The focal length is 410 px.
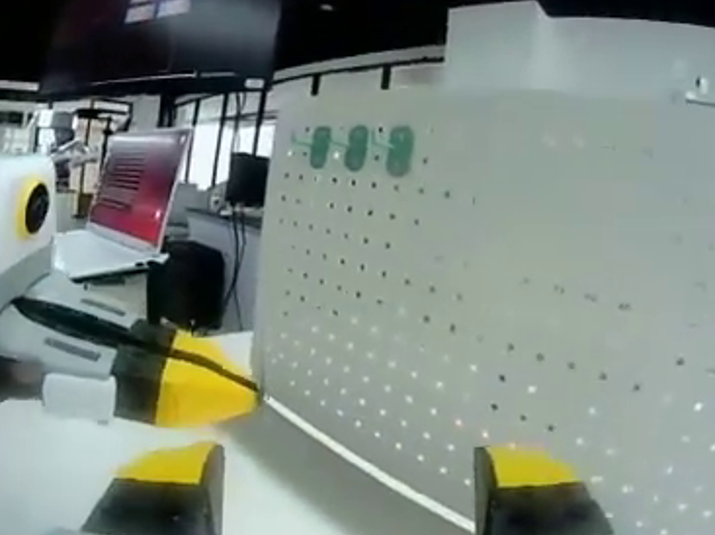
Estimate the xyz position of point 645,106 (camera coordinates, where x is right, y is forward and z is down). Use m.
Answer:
(0.195, 0.212, -0.105)

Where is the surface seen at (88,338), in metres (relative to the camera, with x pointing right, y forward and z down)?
(-0.124, 0.161, 0.034)

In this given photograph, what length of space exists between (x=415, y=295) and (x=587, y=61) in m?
2.819

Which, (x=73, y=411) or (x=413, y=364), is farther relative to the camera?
(x=413, y=364)

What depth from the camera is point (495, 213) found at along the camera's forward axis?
11.67 inches

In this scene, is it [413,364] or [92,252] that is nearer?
[413,364]

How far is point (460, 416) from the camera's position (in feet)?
1.053

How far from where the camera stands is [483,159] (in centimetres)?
29.9

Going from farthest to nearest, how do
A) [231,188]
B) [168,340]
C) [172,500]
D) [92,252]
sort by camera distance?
[231,188]
[92,252]
[168,340]
[172,500]

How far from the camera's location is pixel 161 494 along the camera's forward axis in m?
0.078

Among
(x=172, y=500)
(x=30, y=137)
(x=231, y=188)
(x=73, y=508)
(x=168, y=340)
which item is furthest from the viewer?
(x=30, y=137)

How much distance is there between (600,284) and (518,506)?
0.228 m

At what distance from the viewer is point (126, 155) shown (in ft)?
2.578

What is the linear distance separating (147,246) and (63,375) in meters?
0.635

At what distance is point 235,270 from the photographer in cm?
263.3

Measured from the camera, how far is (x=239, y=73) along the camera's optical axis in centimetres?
58.9

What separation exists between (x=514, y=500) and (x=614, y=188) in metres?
0.240

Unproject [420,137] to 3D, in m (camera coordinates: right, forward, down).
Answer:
(0.054, 0.336, -0.110)

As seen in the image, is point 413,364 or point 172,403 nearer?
point 172,403

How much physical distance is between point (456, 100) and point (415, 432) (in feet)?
0.947

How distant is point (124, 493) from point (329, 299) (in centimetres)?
34.4

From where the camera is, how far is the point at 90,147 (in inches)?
144.93

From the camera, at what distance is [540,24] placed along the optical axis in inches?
93.40
